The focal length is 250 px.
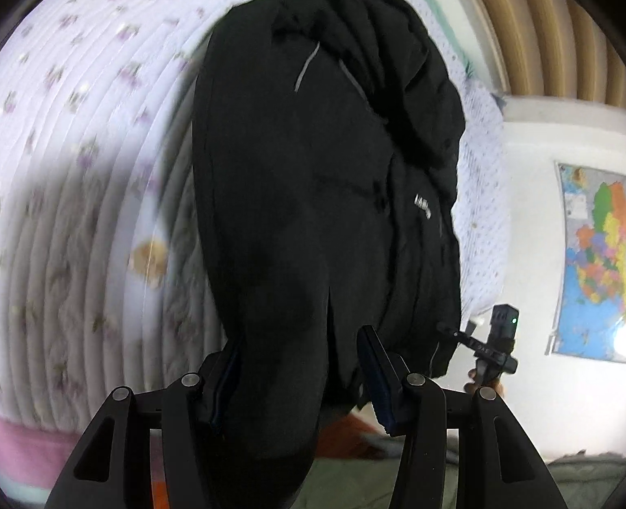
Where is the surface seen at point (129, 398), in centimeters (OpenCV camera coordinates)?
(-5.7, 4.4, 5.4)

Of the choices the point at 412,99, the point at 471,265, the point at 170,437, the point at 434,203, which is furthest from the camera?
the point at 471,265

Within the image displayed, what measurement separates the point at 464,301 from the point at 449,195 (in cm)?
53.2

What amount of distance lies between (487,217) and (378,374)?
3.078 ft

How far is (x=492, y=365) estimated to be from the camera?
363 mm

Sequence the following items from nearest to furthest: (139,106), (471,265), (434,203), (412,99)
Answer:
(139,106)
(412,99)
(434,203)
(471,265)

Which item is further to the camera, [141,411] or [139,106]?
[139,106]

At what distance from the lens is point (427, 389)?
65 millimetres

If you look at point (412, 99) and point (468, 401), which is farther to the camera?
point (412, 99)

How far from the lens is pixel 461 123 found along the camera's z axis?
0.332m

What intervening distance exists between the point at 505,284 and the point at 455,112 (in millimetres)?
942

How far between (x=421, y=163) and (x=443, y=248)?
0.564 ft

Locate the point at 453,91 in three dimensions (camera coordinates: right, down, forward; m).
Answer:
(0.229, -0.268, 0.301)

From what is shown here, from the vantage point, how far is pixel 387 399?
0.226ft

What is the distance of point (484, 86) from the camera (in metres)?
0.695

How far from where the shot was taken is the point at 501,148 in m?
0.782

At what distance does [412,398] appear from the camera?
0.215 ft

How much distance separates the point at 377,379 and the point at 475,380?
1.584ft

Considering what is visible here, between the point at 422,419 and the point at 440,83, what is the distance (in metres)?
0.395

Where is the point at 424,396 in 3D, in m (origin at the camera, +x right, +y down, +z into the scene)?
(0.034, 0.042, 0.062)

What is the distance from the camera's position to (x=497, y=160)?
0.778 meters

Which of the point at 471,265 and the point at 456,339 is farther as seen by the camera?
the point at 471,265

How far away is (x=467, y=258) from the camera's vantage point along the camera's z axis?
74.5cm
